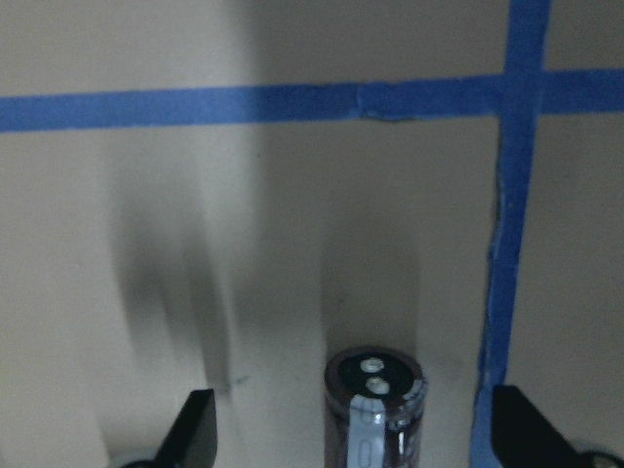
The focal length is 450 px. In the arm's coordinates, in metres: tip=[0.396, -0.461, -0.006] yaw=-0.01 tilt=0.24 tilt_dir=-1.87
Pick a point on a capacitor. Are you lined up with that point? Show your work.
Capacitor: pixel (375, 410)
Spot straight below the gripper: (349, 397)
Offset right in the image ≈ 0.007 m
Offset up in the image ≈ 0.023 m, after correcting for the viewing angle (in raw pixels, the point is below the landing spot)
Image right, in the arm's axes = (cos(yaw), sin(yaw)) = (cos(-0.01), sin(-0.01)) = (1.000, -0.010)
Image up, in the arm's axes = (-sin(yaw), cos(yaw)) = (0.010, 1.000)
Move = offset right * image right + offset up * image up = 0.007 * (1.000, -0.010) + 0.023 * (0.010, 1.000) = (0.007, 0.023) m
New position = tip + move = (0.396, -0.461) + (0.007, 0.023) = (0.403, -0.438) m
Distance to move = sqrt(0.007^2 + 0.023^2) = 0.024 m
Lined up (within 0.02 m)? 0.024 >= 0.02, so no
